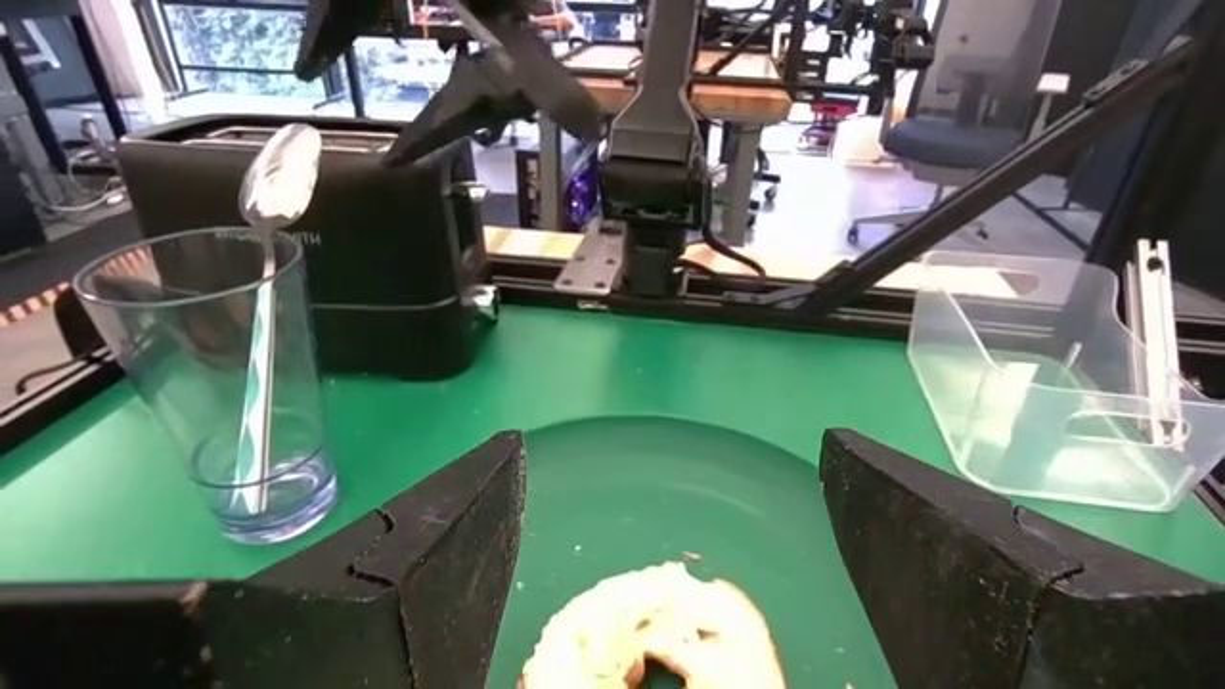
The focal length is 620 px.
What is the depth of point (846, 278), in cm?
50.4
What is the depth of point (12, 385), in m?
0.447
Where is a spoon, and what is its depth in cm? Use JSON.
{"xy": [278, 177], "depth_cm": 30.9}
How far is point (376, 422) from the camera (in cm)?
41.2
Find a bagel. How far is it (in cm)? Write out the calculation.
Pixel: (661, 622)
Edge pixels: (546, 624), (766, 624)
Apparent span = 766 - 546 = 220 px
True span ≈ 8.9 cm
Depth = focal length · true span / apparent span = 620 · 8.9 / 220 = 25.1 cm
